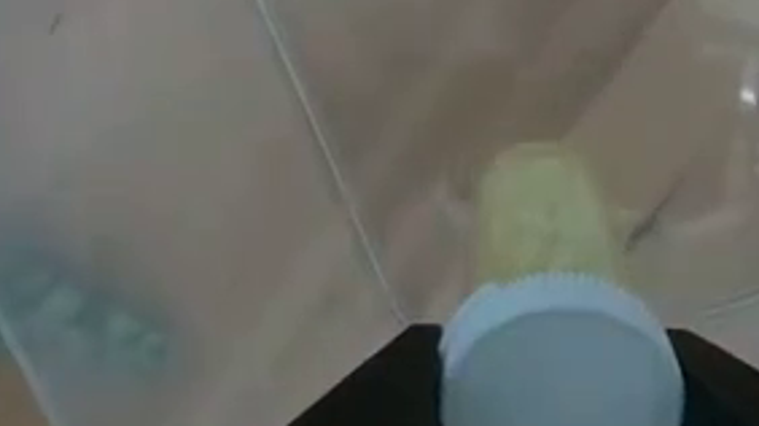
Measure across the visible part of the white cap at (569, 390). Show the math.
True size ≈ 2.5 cm
Endpoints: (442, 390), (682, 390)
Size in pixels = 682 - 442 = 240 px
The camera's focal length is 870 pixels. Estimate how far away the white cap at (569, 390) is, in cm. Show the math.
Distance from the camera = focal length × true size / size in pixels = 870 × 2.5 / 240 = 9.1 cm
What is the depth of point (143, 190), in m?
0.162
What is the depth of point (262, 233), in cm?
16.2
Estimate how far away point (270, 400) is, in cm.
17.2
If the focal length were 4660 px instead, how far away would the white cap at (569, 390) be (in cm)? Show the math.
Distance from the camera = focal length × true size / size in pixels = 4660 × 2.5 / 240 = 48.5 cm
